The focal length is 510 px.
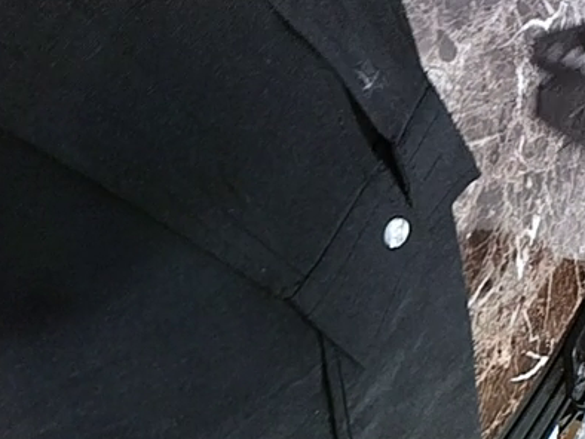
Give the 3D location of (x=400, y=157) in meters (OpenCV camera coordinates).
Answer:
(0.042, -0.024, 0.196)

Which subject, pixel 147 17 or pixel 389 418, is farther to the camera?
pixel 389 418

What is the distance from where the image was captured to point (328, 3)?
181 mm

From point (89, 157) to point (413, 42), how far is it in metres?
0.144

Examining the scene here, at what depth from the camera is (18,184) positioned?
12.1cm

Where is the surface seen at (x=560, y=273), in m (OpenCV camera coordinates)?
(0.193, 0.036, 0.331)

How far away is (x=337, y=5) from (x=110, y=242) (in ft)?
0.397

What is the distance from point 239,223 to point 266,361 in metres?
0.051

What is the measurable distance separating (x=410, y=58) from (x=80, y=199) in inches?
5.66

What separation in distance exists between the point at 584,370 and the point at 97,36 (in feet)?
1.342

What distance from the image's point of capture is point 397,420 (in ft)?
0.728

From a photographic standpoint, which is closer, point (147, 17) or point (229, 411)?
point (147, 17)

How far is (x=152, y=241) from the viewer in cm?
14.6

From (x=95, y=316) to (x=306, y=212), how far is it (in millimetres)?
78

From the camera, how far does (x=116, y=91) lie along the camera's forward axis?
135 millimetres

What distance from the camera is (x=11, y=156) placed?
0.120 meters

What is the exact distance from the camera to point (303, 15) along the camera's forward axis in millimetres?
174

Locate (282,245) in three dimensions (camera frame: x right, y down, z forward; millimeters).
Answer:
(-3, 9, 170)

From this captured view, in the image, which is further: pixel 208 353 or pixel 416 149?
pixel 416 149

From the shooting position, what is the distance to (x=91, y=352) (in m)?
0.136

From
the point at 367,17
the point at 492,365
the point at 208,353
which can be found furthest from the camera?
the point at 492,365

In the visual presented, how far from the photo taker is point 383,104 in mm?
192

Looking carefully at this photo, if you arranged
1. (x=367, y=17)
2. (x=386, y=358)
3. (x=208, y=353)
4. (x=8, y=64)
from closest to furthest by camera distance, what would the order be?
(x=8, y=64) → (x=208, y=353) → (x=367, y=17) → (x=386, y=358)
